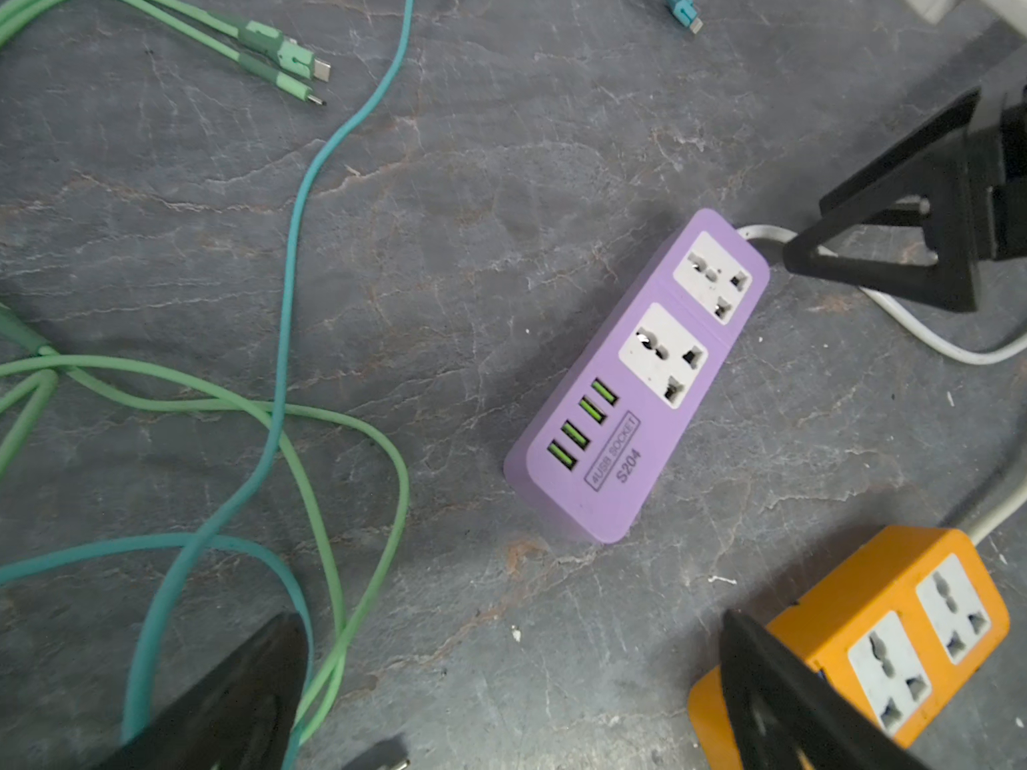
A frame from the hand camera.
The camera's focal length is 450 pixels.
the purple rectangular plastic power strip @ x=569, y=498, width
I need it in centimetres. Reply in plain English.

To fit around the purple rectangular plastic power strip @ x=569, y=498, the fingers should spread 5.3 cm.

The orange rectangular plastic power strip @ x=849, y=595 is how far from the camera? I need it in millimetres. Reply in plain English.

The estimated depth of the orange rectangular plastic power strip @ x=849, y=595 from the camera is 203 mm.

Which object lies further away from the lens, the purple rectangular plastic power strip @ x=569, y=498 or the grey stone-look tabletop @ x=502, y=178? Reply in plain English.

Between the purple rectangular plastic power strip @ x=569, y=498 and the grey stone-look tabletop @ x=502, y=178, the object deeper in the scene is the grey stone-look tabletop.

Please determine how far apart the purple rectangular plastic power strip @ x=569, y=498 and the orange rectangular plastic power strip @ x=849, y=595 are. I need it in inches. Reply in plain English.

The vector from the purple rectangular plastic power strip @ x=569, y=498 to the orange rectangular plastic power strip @ x=849, y=595 has a length of 5.7 in.

